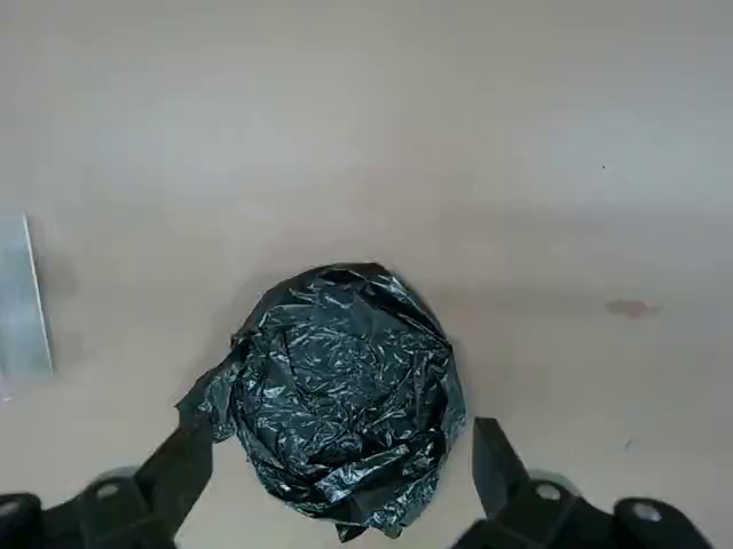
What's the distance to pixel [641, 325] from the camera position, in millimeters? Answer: 593
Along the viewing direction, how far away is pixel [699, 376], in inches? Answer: 23.9
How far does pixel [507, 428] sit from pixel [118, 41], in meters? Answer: 0.717
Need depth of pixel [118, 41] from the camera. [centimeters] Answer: 53.4
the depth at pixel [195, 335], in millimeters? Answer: 616
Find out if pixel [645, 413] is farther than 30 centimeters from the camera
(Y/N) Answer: Y
